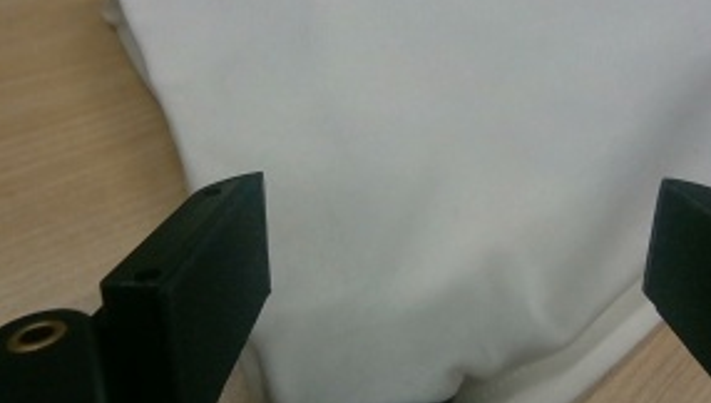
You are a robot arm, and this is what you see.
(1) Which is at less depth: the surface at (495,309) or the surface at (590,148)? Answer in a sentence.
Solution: Of the surface at (495,309) and the surface at (590,148), nearest the camera position is the surface at (495,309).
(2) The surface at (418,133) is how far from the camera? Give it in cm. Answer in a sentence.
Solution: The surface at (418,133) lies at roughly 16.4 centimetres from the camera.
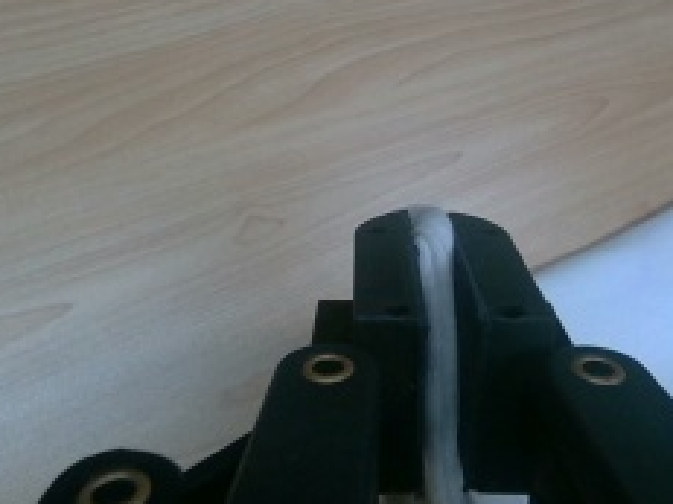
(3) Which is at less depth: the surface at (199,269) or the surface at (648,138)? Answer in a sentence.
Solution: Of the surface at (199,269) and the surface at (648,138), nearest the camera position is the surface at (199,269).
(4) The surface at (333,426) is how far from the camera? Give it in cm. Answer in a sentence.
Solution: The surface at (333,426) lies at roughly 6.2 centimetres from the camera.
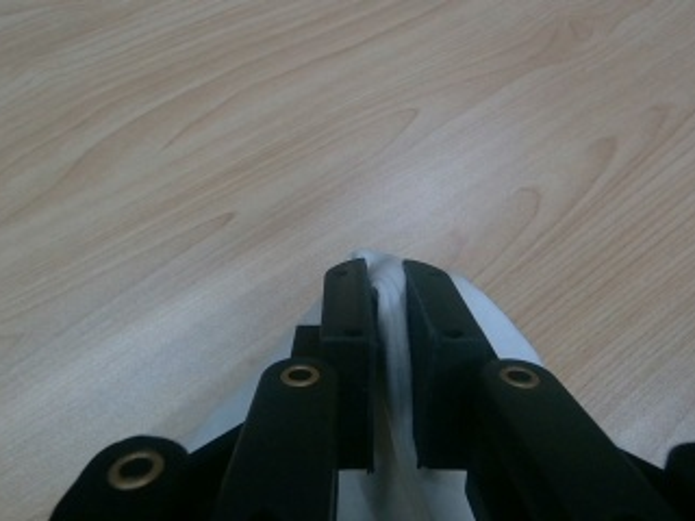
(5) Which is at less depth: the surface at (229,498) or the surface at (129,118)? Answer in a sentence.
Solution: Of the surface at (229,498) and the surface at (129,118), nearest the camera position is the surface at (229,498).
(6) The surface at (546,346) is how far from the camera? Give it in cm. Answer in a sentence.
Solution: The surface at (546,346) lies at roughly 18.0 centimetres from the camera.
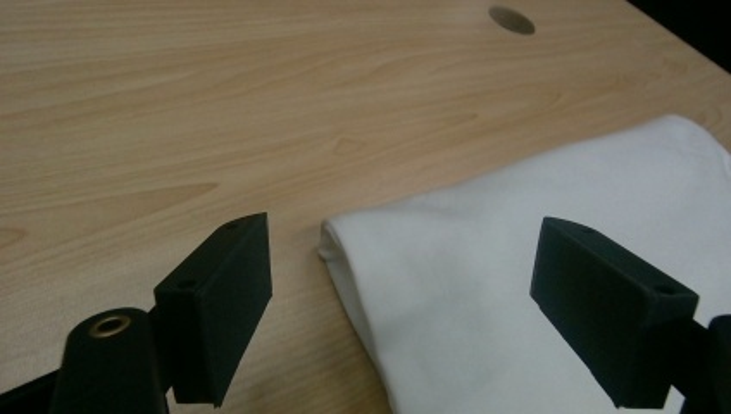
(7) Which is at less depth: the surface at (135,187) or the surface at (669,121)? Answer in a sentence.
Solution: Of the surface at (135,187) and the surface at (669,121), nearest the camera position is the surface at (135,187).
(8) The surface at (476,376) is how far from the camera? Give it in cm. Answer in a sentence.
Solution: The surface at (476,376) lies at roughly 14.8 centimetres from the camera.
